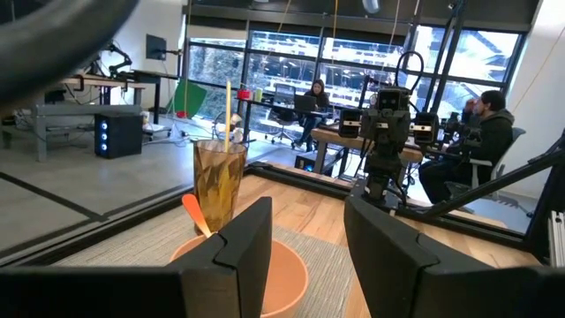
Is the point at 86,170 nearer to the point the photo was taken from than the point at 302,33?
Yep.
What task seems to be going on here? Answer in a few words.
Handling tableware with a gripper
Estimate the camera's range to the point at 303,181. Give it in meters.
Approx. 0.81 m.
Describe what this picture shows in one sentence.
A gripper's black fingers reach over a table with an orange bowl and a shiny brown cup holding a thin stick, while people sit at desks by large windows in the background.
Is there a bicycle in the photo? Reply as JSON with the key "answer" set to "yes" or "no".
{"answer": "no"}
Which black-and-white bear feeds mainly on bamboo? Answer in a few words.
The giant panda
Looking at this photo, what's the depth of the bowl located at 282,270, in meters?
Approx. 0.34 m.
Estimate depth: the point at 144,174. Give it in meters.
Approx. 2.87 m.
